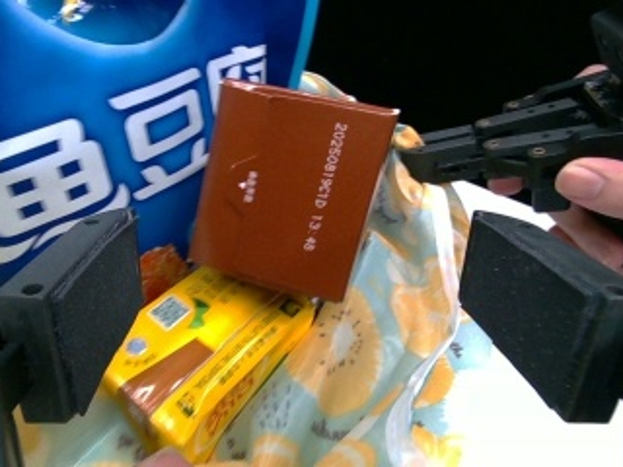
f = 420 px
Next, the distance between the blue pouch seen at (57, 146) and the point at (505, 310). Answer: The blue pouch seen at (57, 146) and the point at (505, 310) are 11.6 centimetres apart.
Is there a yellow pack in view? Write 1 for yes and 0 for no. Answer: 1
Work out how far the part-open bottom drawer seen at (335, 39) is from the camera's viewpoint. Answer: I don't see any part-open bottom drawer in this image.
